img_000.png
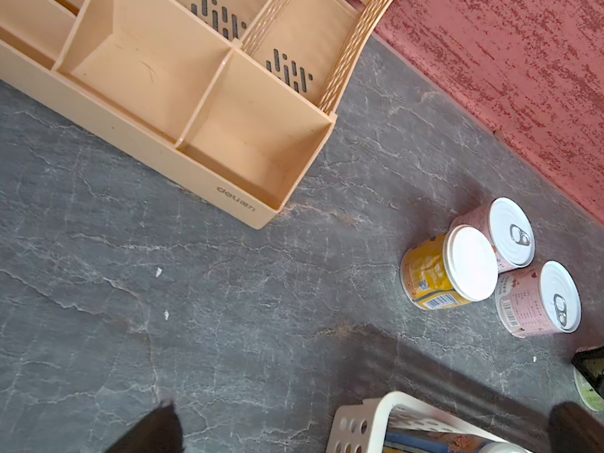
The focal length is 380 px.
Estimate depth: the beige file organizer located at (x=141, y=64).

30.3 cm.

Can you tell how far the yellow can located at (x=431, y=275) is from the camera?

34.8 cm.

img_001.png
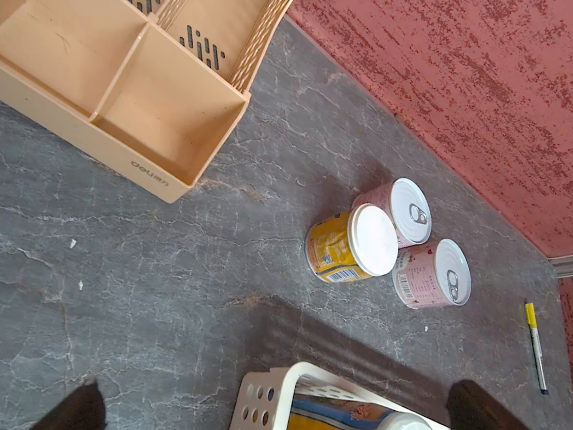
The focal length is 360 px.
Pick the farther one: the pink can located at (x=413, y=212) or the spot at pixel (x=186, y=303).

The pink can located at (x=413, y=212).

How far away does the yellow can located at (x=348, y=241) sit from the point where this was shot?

34.4 cm.

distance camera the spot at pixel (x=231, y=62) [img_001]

38.9 cm.

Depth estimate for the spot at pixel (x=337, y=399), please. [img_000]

32.4 cm.

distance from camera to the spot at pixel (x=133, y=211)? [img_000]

30.3 cm.

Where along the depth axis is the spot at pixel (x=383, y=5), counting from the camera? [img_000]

32.5 cm.

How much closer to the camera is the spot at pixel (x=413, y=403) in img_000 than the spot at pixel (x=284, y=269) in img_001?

11.3 cm.

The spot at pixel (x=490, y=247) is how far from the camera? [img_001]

66.1 cm.

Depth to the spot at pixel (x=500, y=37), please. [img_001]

47.2 cm.

